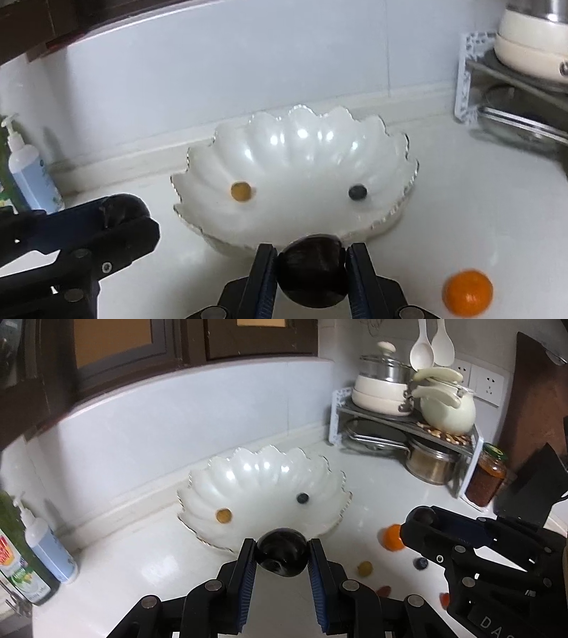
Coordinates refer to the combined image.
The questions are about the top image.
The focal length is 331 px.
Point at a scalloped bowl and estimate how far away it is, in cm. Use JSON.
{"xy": [296, 139], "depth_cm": 48.1}
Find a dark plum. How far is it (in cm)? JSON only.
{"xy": [313, 270], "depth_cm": 10.8}
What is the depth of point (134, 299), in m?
0.297
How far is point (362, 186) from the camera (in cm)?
39.0
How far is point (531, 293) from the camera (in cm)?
25.3
